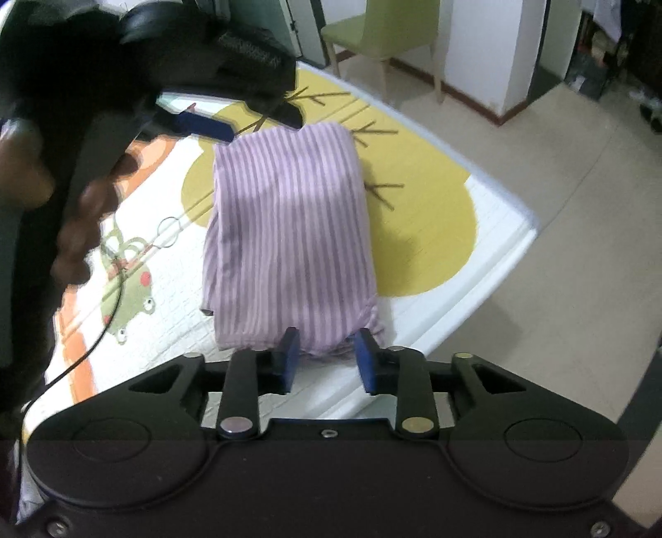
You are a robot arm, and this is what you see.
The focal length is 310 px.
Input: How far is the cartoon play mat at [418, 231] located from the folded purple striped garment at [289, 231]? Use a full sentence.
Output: A straight line from the cartoon play mat at [418, 231] to the folded purple striped garment at [289, 231] would be 131 mm long.
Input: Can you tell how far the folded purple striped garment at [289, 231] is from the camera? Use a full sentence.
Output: In this image, the depth of the folded purple striped garment at [289, 231] is roughly 246 mm.
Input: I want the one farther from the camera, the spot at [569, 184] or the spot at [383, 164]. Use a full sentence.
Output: Between the spot at [569, 184] and the spot at [383, 164], the more distant from the lens is the spot at [569, 184].
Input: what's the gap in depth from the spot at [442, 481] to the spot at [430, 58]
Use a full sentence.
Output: Relative to the spot at [442, 481], the spot at [430, 58] is further back by 1274 mm.
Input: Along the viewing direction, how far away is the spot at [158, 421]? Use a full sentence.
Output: The range from the camera to the spot at [158, 421] is 50 mm.
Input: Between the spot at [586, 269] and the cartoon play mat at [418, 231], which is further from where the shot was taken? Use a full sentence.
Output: When the cartoon play mat at [418, 231] and the spot at [586, 269] are compared by camera distance, the farther is the spot at [586, 269].
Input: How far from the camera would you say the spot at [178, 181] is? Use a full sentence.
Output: By my estimate, the spot at [178, 181] is 397 mm from the camera.
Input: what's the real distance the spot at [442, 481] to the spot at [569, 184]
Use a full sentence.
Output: The real-world distance between the spot at [442, 481] and the spot at [569, 184] is approximately 1557 mm.
